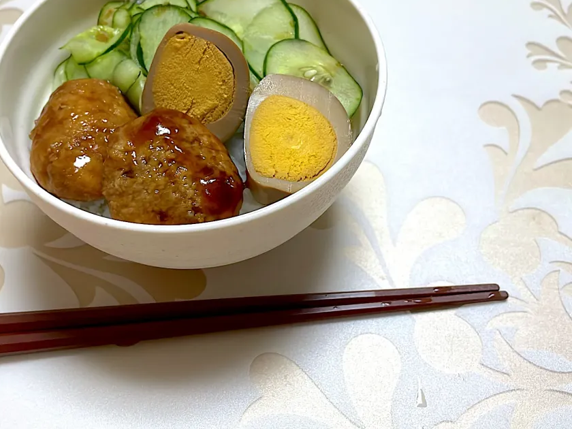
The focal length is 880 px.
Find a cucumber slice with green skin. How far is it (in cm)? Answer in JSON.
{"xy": [314, 69], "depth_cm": 32.8}
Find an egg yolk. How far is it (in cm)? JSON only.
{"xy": [291, 139], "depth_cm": 30.8}
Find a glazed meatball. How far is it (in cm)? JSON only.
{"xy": [170, 172], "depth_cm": 28.4}
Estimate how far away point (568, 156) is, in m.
0.361
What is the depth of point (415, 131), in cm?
36.8
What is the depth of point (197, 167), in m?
0.286
